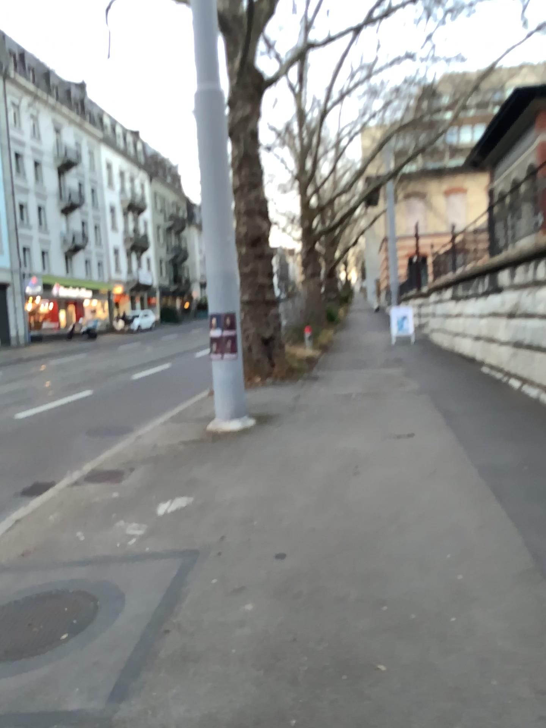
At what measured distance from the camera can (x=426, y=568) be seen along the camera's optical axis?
133 inches

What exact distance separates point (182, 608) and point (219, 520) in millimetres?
1247

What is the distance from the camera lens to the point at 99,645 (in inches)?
115

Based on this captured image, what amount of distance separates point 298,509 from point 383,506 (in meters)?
0.63

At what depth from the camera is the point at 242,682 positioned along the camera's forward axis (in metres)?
2.51

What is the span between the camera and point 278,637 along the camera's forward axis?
9.28 feet

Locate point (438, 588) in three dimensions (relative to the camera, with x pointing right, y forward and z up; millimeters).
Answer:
(875, 3154, -1225)

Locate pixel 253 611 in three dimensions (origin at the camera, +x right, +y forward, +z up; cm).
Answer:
(-10, 309, -132)

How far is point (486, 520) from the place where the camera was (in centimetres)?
396

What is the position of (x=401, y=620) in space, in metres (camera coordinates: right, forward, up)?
(0.62, 2.88, -1.27)

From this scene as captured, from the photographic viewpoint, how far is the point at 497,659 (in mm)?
2516

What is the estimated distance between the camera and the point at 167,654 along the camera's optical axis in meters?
2.78

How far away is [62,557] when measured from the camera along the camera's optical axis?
4023 mm

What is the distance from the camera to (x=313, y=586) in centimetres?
330
